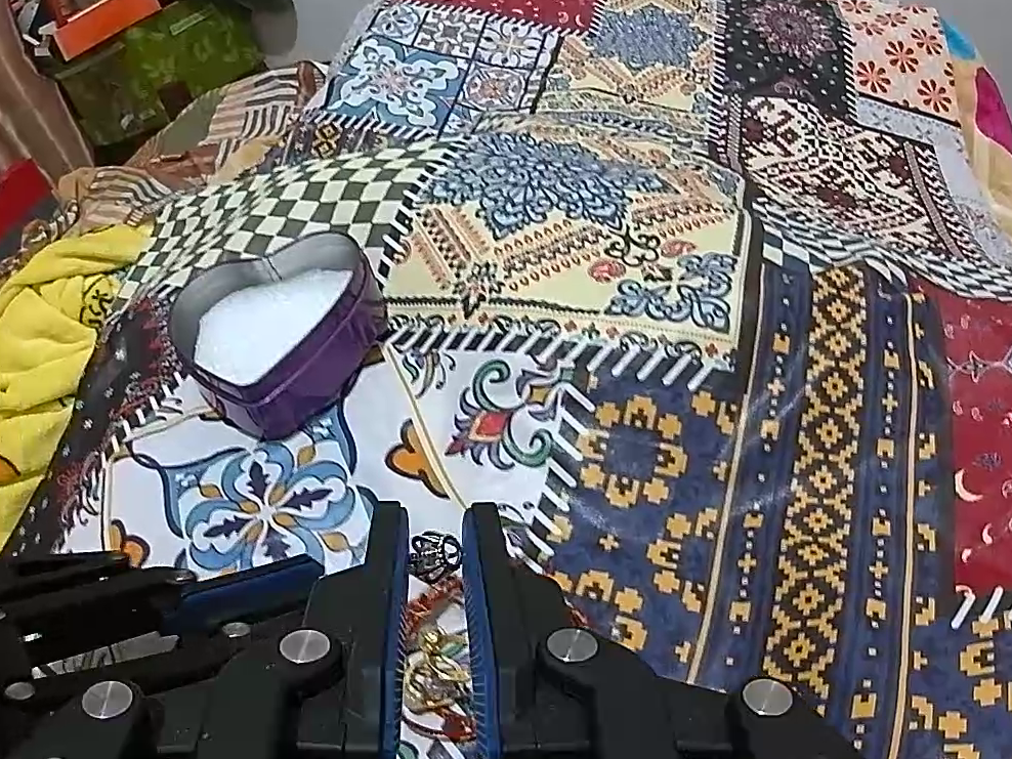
(1) Before I do anything, I need to know how wide the small purple heart box @ (315, 373) is. In centimetres, please. No need to be exact.
Solution: 9
